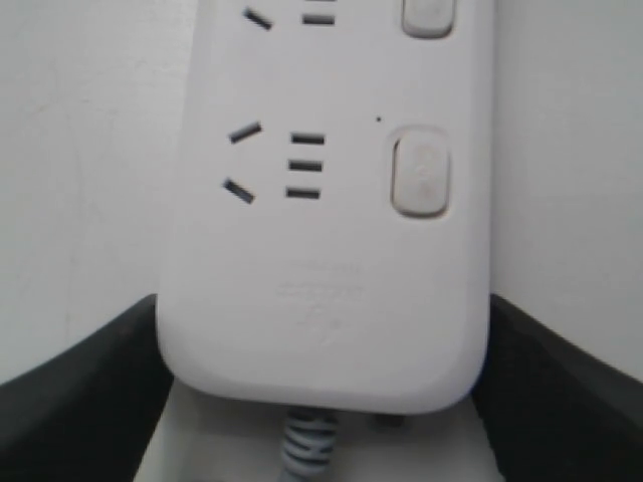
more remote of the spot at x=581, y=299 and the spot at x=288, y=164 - The spot at x=581, y=299.
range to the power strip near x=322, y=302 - 10 centimetres.
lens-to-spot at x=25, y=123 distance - 15 centimetres.
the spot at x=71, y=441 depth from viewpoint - 8 centimetres.
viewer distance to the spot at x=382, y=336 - 10 centimetres.
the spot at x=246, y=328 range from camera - 10 centimetres.
